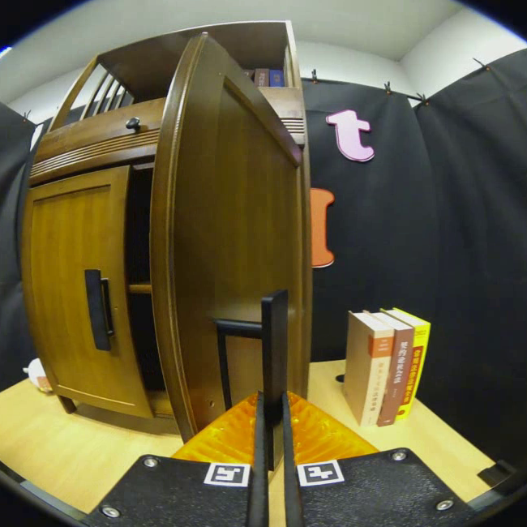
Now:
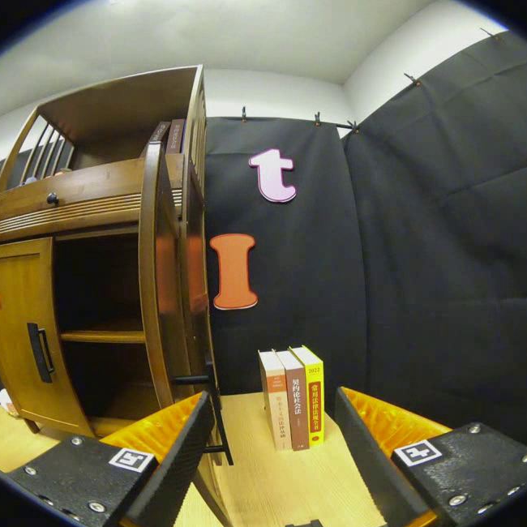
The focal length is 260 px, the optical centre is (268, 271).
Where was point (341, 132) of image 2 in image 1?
[412, 103]
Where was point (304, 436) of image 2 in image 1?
[394, 409]
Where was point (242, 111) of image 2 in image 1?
[312, 73]
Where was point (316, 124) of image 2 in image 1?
[387, 92]
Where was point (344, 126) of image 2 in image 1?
[413, 97]
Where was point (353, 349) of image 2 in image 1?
hidden
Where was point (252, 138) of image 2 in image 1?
[326, 98]
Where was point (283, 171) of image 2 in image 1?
[360, 132]
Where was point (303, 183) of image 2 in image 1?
[380, 146]
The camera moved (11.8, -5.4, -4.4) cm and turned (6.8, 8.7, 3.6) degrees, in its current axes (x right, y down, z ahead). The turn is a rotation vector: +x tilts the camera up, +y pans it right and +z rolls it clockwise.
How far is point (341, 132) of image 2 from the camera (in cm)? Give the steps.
Same point in image 1: (412, 103)
Lens distortion: too large to triangulate
Depth ≈ 107.4 cm
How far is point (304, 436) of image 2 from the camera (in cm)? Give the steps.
Same point in image 1: (394, 409)
Lens distortion: too large to triangulate
Depth ≈ 40.8 cm
